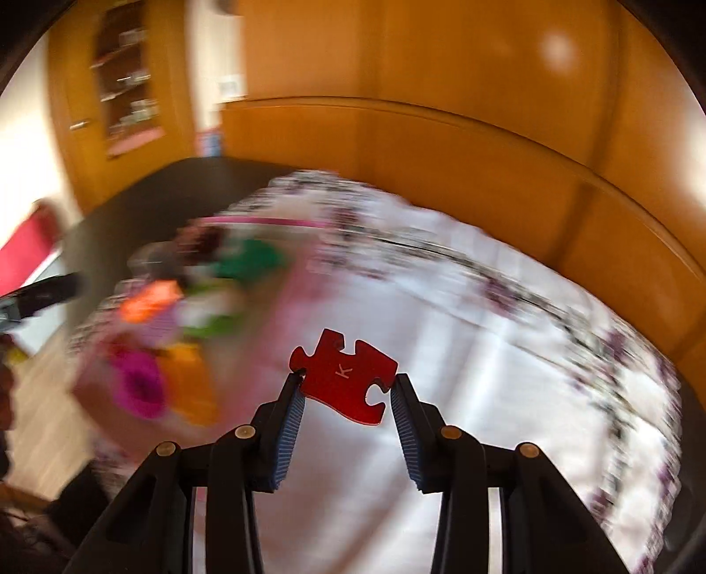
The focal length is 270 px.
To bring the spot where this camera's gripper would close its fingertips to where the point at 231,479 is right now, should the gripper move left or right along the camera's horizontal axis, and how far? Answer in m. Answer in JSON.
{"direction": "left", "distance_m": 0.031}

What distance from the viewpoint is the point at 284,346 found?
233 millimetres

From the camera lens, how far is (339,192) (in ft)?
1.404

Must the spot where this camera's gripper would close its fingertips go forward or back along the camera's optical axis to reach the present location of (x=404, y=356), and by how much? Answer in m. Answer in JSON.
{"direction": "forward", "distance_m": 0.103}

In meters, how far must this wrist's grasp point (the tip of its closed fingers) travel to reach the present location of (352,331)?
0.119

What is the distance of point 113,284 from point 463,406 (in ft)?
1.559

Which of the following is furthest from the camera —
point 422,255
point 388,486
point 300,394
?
point 422,255

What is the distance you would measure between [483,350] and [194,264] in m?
0.331

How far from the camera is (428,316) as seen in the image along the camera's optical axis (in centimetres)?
26.1

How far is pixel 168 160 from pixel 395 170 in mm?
1828

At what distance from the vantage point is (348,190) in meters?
0.434

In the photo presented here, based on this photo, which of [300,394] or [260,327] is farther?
[260,327]

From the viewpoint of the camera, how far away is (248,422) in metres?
0.186

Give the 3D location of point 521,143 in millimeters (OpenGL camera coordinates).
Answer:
(252, 238, -277)

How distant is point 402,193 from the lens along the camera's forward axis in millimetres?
464

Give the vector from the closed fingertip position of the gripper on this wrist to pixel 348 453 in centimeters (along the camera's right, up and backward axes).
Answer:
(0.0, -6.8, -4.8)

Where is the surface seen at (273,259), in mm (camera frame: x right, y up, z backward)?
(-75, 50, -270)

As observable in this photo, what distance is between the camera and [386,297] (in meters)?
0.275

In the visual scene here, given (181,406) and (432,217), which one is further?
(432,217)

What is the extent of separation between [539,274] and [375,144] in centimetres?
35.3

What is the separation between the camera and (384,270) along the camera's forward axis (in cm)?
30.1

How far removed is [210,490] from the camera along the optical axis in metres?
0.051

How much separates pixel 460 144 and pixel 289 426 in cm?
43.5

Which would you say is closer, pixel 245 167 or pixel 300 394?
pixel 300 394

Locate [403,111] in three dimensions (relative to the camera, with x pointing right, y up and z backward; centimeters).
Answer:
(9.3, 32.5, -35.4)

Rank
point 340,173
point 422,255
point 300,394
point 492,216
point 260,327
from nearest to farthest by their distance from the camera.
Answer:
point 300,394 → point 260,327 → point 422,255 → point 492,216 → point 340,173

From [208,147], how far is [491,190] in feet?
2.979
